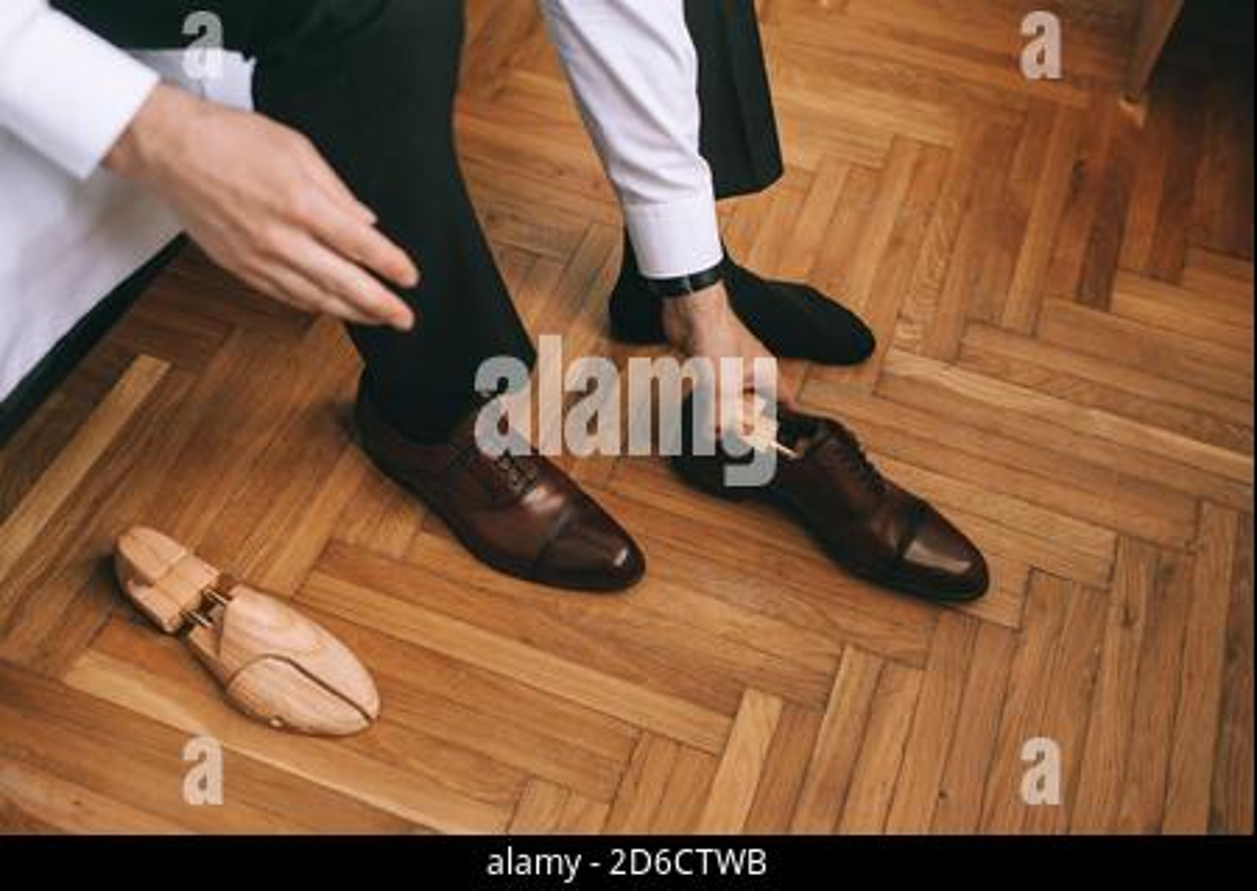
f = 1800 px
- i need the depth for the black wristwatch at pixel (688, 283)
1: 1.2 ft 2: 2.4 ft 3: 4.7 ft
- 3
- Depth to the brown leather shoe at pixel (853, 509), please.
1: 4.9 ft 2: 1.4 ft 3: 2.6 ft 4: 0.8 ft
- 1
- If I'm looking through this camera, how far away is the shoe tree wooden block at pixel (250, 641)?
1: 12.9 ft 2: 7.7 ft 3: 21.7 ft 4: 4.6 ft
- 4
